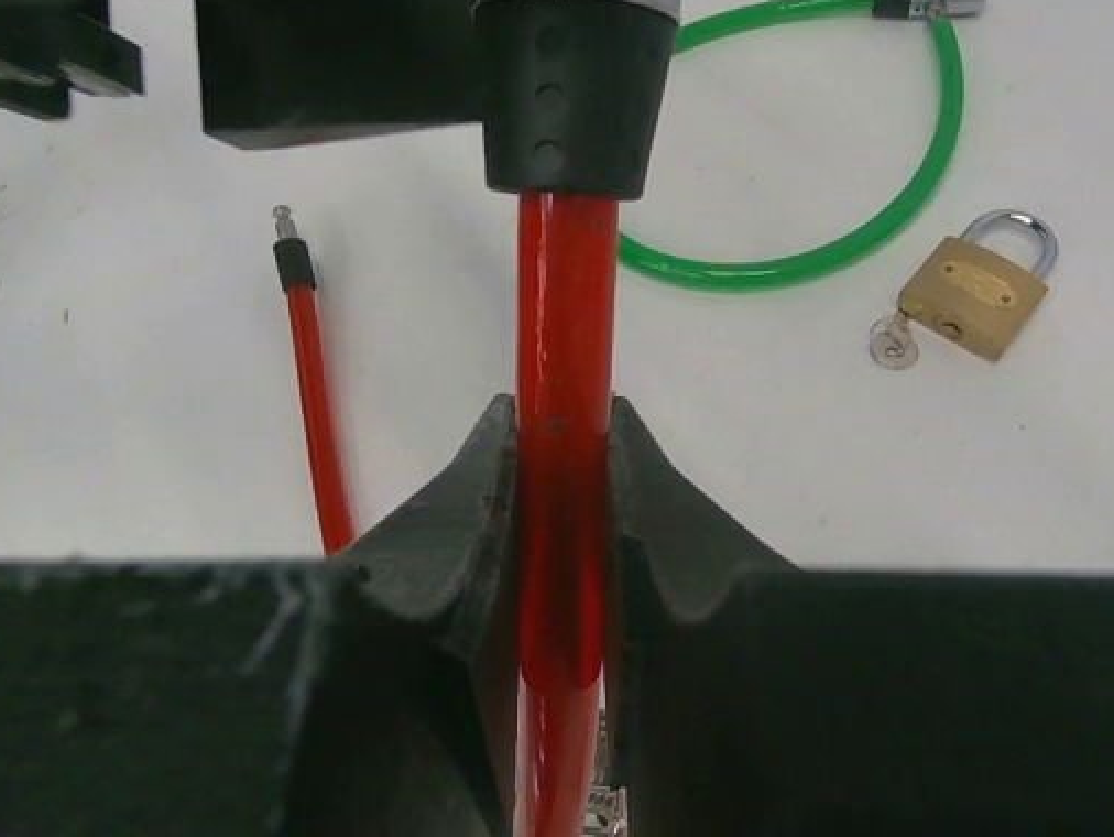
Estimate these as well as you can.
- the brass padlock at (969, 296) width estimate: 0.046 meters
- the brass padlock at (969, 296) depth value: 0.359 meters
